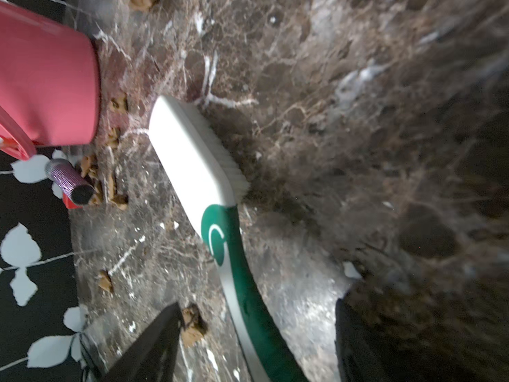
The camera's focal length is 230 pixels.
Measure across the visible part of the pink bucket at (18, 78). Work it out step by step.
Real size ≈ 19.4 cm
Opposite edges: (15, 5), (15, 156)
Size in the image = 156 - 5 = 151 px
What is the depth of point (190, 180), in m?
0.122
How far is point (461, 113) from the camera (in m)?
0.068
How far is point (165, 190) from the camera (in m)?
0.207
